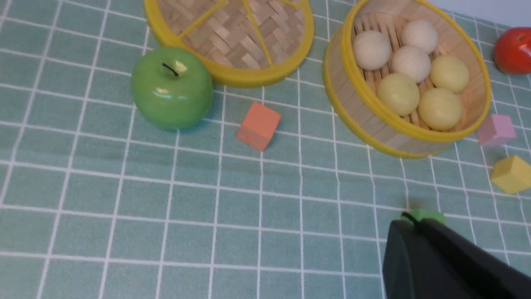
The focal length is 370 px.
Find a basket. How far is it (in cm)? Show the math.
Location: (400, 136)
Endpoints: (346, 19), (464, 137)
Size in pixels = sqrt((464 - 346)^2 + (137 - 19)^2) = 167 px
Real size ≈ 20.8 cm
Distance = focal length * real size / size in pixels = 370 * 20.8 / 167 = 46.1 cm
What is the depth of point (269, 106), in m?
0.471
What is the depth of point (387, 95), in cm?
47.0
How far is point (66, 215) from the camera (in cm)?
34.7
